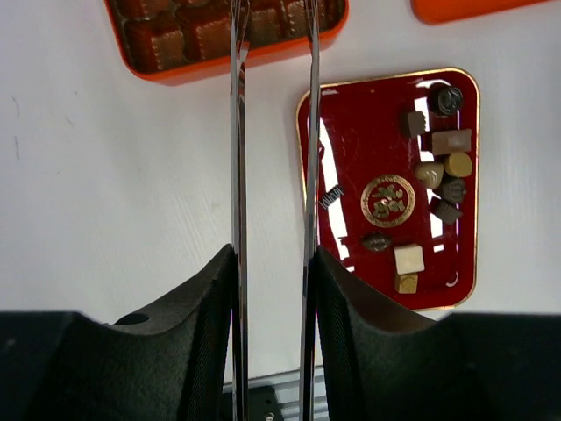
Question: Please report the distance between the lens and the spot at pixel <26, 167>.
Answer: 355 millimeters

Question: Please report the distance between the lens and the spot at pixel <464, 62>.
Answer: 316 millimeters

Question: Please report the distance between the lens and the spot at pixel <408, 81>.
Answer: 318 millimeters

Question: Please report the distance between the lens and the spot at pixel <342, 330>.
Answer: 77 millimeters

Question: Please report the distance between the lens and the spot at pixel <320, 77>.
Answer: 323 millimeters

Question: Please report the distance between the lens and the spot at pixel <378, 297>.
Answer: 91 millimeters

